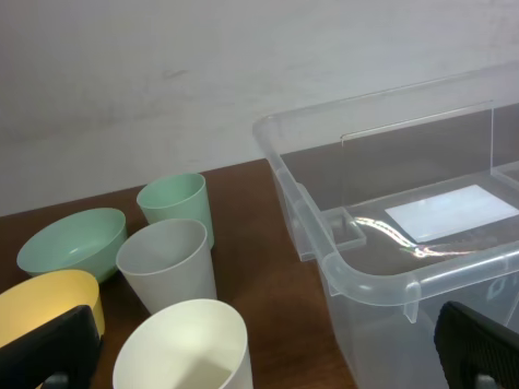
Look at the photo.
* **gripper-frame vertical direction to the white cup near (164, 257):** down
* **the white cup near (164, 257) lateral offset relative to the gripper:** left 10.0 cm
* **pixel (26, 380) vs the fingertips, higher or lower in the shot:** lower
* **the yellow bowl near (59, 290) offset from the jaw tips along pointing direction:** 19.5 cm
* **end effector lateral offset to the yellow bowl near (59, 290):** left 20.5 cm
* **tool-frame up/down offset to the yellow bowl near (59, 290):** down 15.8 cm
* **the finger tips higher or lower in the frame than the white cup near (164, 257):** lower
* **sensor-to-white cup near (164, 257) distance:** 33.2 cm
